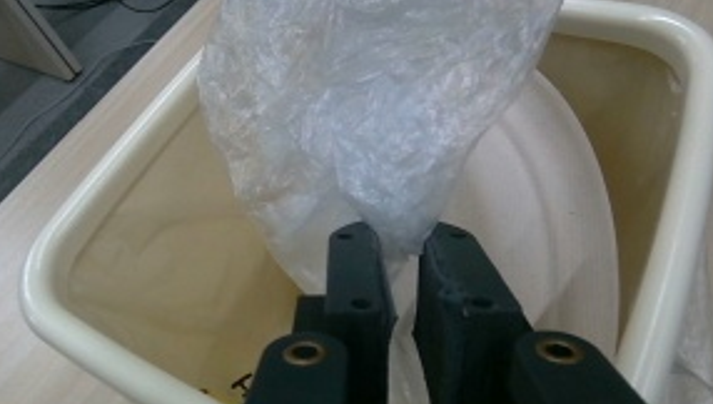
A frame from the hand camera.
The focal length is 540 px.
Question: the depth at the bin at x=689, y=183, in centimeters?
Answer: approx. 12.4 cm

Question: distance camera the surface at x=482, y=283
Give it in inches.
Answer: approx. 3.4 in

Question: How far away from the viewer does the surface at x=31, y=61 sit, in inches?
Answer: approx. 63.9 in

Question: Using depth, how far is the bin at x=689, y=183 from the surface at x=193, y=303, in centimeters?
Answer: approx. 17.2 cm

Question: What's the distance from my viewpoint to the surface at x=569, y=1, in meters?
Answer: approx. 0.167 m

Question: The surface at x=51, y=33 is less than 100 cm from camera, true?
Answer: no

